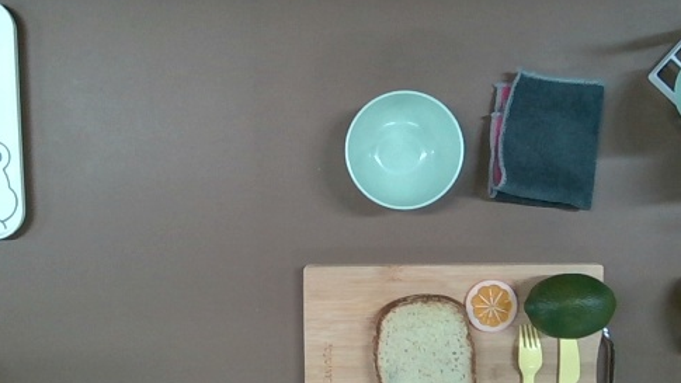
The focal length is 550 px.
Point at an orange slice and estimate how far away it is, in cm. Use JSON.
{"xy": [493, 306], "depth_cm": 59.1}
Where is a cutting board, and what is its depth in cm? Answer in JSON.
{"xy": [346, 296], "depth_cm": 60.0}
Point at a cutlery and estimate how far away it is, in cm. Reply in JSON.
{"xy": [530, 345], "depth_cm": 58.6}
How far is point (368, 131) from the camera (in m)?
0.57
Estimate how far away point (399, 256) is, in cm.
60.8
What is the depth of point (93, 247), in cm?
61.9
